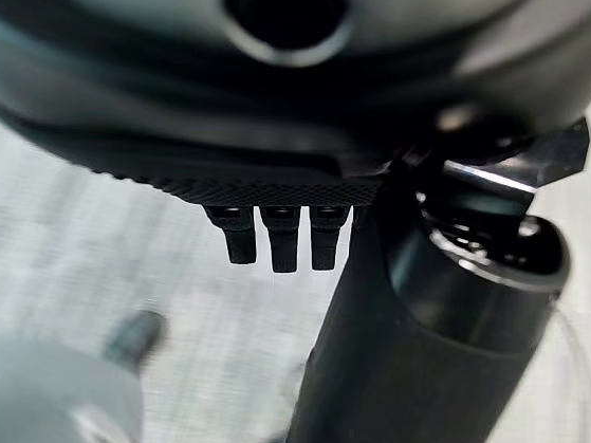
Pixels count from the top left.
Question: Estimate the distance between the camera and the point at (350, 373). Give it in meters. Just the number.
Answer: 0.072

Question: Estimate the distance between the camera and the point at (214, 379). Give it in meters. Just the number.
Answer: 0.603

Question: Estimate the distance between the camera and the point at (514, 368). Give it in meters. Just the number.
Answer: 0.057

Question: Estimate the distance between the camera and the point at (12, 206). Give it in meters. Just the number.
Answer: 0.652

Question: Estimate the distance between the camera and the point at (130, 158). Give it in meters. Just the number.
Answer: 0.066

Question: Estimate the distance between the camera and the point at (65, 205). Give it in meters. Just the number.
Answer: 0.661

